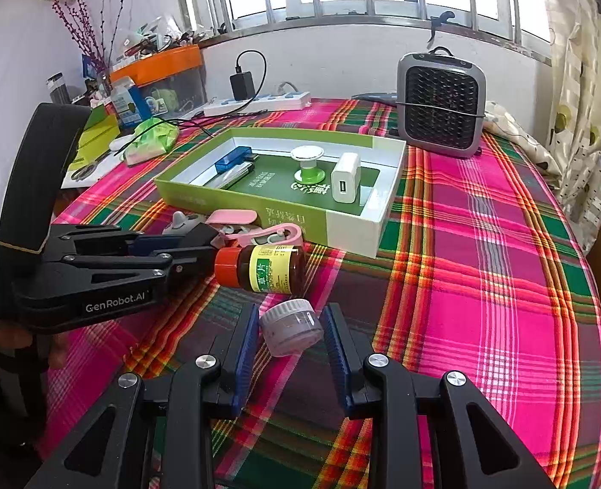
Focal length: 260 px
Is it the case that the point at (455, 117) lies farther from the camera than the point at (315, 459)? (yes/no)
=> Yes.
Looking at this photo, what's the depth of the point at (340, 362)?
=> About 0.078 metres from the camera.
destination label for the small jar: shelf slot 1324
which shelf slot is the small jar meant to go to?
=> the small jar should go to shelf slot 1324.
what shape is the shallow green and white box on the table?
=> rectangular, with low sides
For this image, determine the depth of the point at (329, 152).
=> I'd say 0.304 metres.
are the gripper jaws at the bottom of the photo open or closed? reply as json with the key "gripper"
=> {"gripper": "open"}
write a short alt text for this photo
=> two black robot grippers work with a small jar and a brown bottle on a bright plaid tablecloth.
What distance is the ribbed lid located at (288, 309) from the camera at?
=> Close to 0.116 metres.
